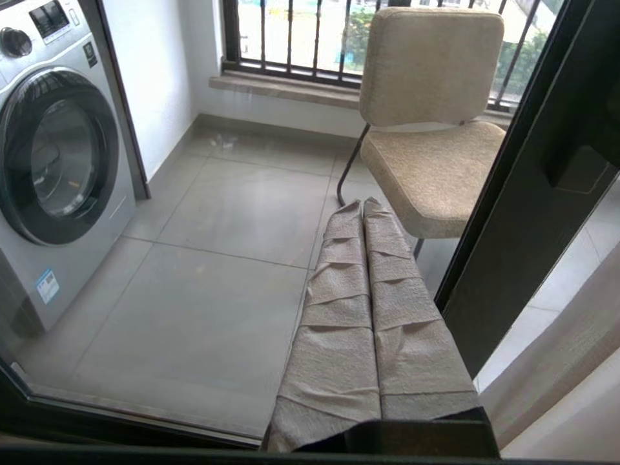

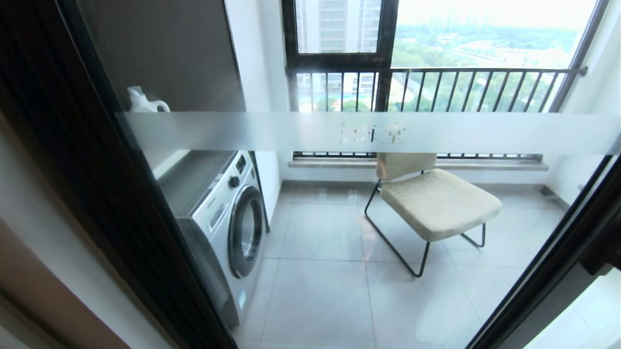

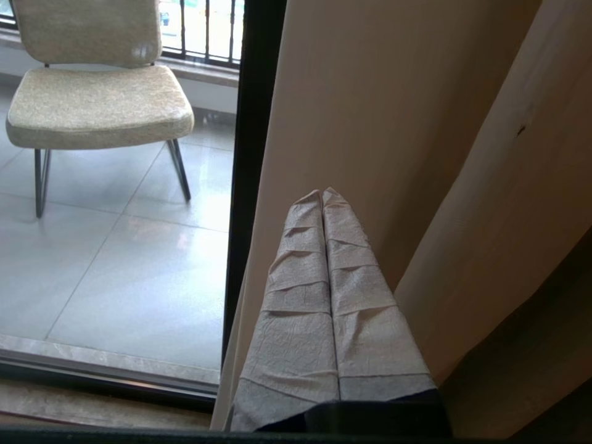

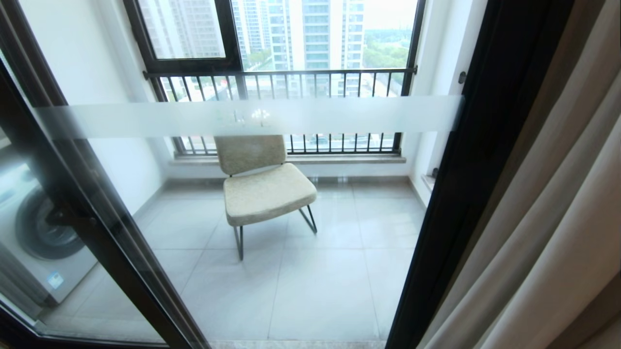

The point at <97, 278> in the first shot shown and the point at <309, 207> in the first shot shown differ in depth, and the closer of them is the point at <97, 278> in the first shot shown.
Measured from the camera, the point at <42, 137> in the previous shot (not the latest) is 1.29 meters away.
